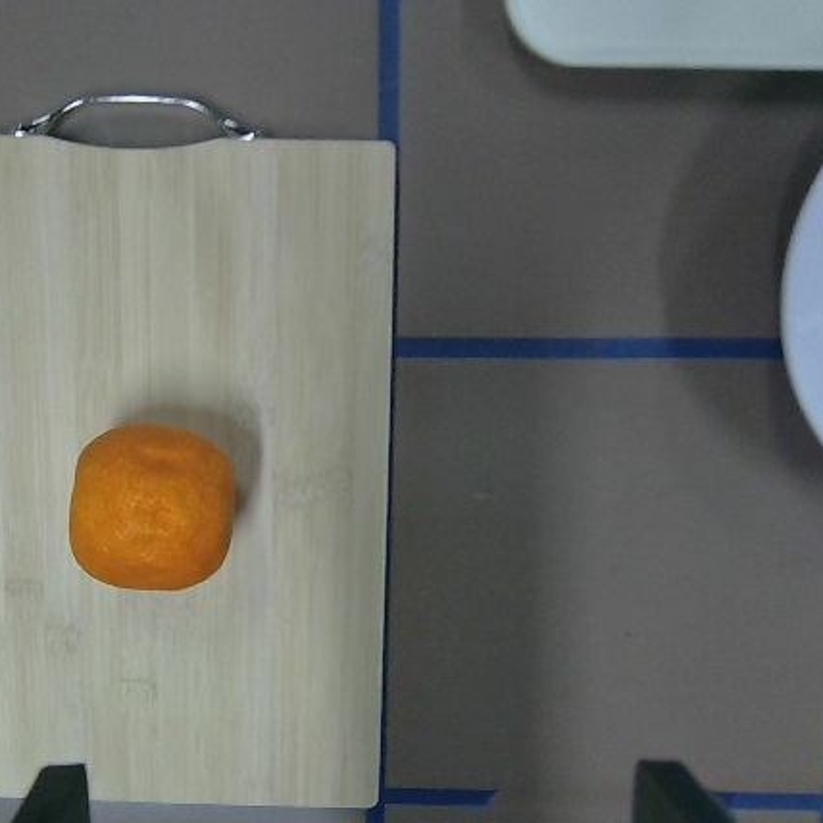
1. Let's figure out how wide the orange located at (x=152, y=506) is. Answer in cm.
6.7 centimetres
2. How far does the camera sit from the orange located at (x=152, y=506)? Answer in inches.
13.8 inches
